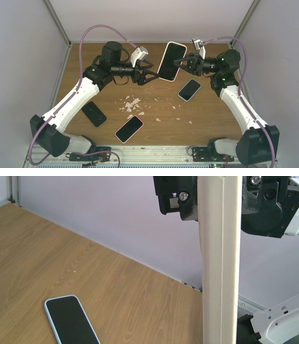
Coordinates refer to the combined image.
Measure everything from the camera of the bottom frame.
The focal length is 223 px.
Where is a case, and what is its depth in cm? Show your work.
Location: (220, 272)
Opposite edges: (203, 262), (239, 263)
Size in the image = sqrt((239 - 203)^2 + (263 - 262)^2) = 36 px
Real size: about 1.2 cm
Distance from the camera = focal length * real size / size in the image = 223 * 1.2 / 36 = 7.4 cm
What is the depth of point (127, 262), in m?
0.69
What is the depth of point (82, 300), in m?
0.53
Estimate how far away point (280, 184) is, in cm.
16.5
